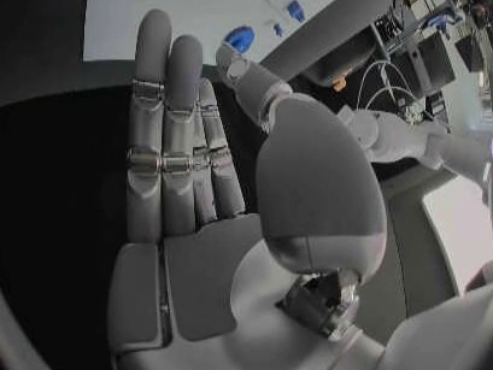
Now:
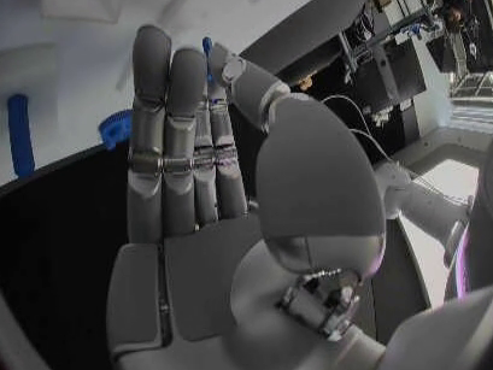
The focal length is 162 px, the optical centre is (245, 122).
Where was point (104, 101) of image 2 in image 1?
[252, 2]
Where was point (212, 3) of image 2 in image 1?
out of view
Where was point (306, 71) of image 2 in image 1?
[344, 66]
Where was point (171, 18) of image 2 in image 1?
out of view
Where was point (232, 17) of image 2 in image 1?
out of view
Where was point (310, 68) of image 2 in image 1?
[347, 63]
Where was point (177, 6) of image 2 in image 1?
out of view
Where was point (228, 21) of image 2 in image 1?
out of view
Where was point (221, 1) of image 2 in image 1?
out of view
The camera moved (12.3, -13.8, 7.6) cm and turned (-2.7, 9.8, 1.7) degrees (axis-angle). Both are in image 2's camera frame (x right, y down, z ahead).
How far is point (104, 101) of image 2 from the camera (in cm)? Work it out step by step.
Same point in image 1: (252, 2)
Lens distortion: too large to triangulate
Depth ≈ 13.6 cm
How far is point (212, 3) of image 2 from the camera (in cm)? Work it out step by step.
Same point in image 1: out of view, so can't triangulate
Depth ≈ 11.4 cm
